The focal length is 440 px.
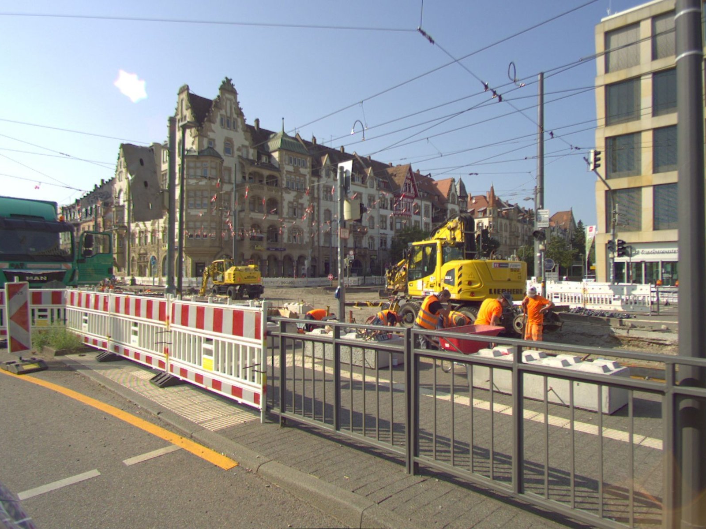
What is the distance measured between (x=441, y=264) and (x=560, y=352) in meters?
4.11

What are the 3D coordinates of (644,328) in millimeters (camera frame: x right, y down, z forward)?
(8118, 1728, 12649)

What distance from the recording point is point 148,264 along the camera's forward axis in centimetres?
6134

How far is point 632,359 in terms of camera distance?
10.8 metres

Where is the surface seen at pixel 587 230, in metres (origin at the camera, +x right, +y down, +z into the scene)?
(22.27, -3.12, 42.85)

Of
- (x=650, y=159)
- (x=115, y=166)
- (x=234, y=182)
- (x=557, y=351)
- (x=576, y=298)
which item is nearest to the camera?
(x=557, y=351)

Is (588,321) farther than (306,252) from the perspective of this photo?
No

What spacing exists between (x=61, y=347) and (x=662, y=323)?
1585 cm

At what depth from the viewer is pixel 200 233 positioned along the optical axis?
5181 centimetres

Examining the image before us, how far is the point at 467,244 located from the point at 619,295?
614cm

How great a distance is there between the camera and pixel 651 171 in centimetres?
3013

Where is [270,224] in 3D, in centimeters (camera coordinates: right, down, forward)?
(-1083, -506, 5714)

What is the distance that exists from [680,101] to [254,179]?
58381mm

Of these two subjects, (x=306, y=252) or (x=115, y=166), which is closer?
(x=306, y=252)

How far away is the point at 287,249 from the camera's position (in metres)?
59.1

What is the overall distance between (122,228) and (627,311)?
224 feet

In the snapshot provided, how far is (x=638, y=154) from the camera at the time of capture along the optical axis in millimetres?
30896

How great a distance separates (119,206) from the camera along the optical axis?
6968cm

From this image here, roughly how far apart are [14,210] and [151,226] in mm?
52940

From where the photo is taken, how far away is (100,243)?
75.7 metres

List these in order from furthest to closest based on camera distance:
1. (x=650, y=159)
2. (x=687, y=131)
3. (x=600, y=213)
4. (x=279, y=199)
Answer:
(x=279, y=199), (x=600, y=213), (x=650, y=159), (x=687, y=131)

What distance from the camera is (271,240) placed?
194ft

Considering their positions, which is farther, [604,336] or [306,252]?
[306,252]
